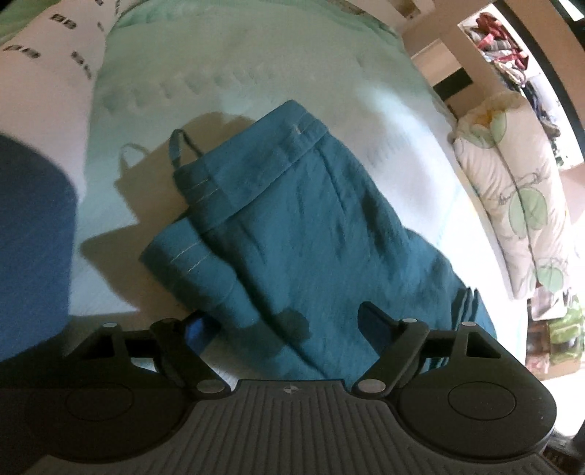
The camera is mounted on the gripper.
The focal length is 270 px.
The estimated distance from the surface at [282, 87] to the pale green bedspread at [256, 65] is 3.9 centimeters.
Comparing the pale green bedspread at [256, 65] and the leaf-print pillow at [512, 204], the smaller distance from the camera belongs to the pale green bedspread.
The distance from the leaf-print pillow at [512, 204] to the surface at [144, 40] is 84.2 centimeters.
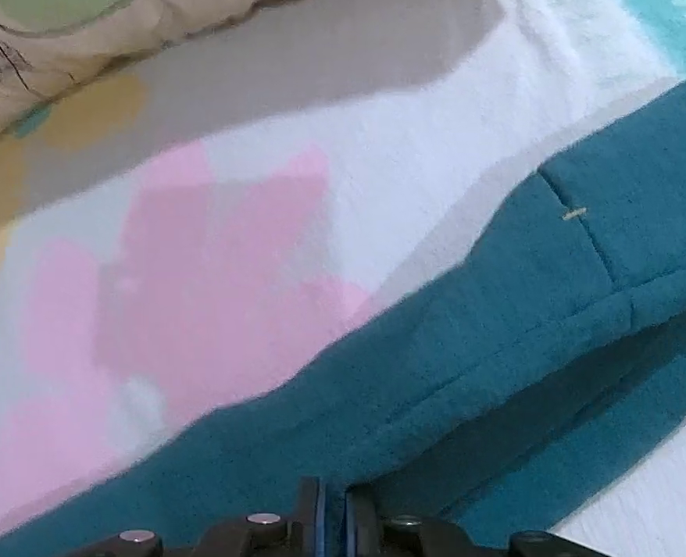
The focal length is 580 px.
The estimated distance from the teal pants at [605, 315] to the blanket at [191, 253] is 20.9 centimeters.
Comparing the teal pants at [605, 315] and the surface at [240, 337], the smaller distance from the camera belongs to the teal pants at [605, 315].
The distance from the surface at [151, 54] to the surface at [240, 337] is 26.0 centimeters.
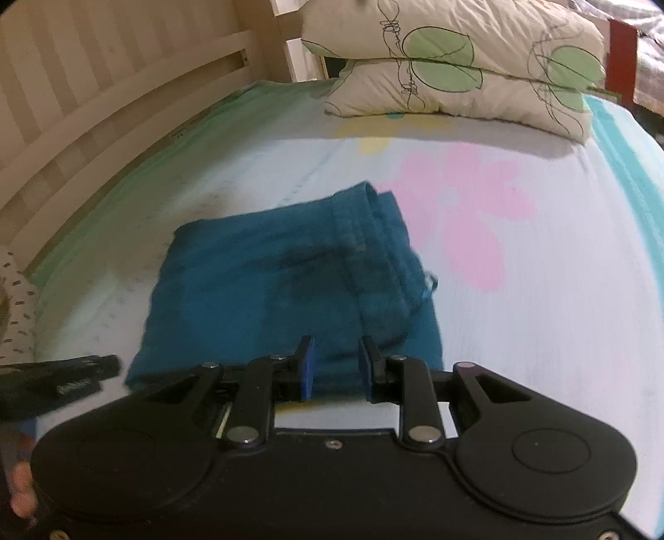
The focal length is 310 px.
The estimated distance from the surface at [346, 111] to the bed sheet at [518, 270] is 49.7 centimeters.
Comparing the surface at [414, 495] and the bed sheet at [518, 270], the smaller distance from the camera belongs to the surface at [414, 495].
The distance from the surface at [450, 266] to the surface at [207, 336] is 24.0 centimeters.
